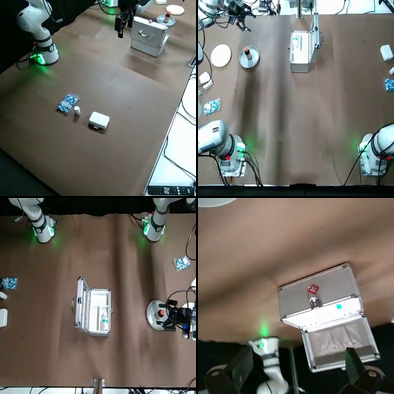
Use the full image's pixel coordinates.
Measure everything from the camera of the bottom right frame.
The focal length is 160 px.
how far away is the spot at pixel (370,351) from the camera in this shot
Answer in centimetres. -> 53.5 centimetres
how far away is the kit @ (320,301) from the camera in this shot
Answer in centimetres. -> 45.4 centimetres
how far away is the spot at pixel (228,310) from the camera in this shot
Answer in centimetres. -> 65.6 centimetres
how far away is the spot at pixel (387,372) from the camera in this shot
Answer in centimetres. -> 130.3 centimetres
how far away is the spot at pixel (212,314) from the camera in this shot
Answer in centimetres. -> 66.6 centimetres
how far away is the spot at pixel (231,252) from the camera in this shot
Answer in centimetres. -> 37.5 centimetres
